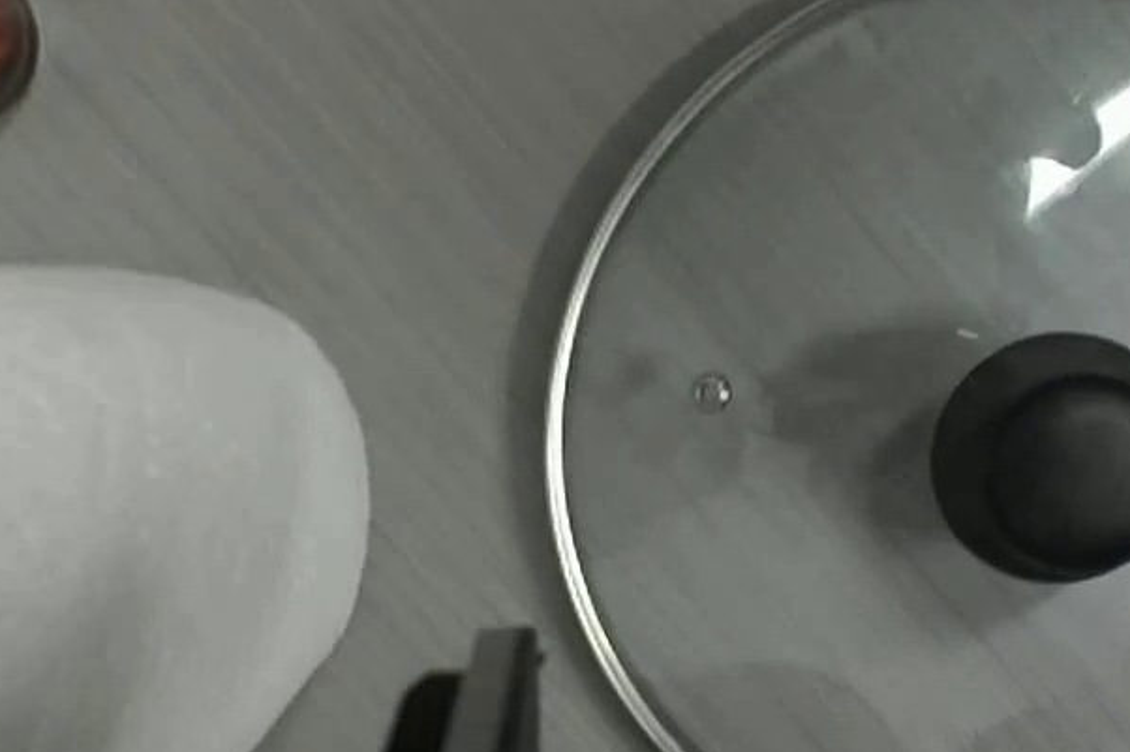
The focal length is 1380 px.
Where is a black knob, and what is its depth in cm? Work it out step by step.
Pixel: (1061, 441)
Edge pixels: (1059, 334), (1059, 580)
Span in pixels = 580 - 334 = 246 px
Physical span ≈ 5.6 cm
Distance from the camera = focal length × physical span / span in pixels = 1380 × 5.6 / 246 = 31.4 cm
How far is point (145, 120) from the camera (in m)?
0.354
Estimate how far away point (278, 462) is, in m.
0.287
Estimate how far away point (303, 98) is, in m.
0.351
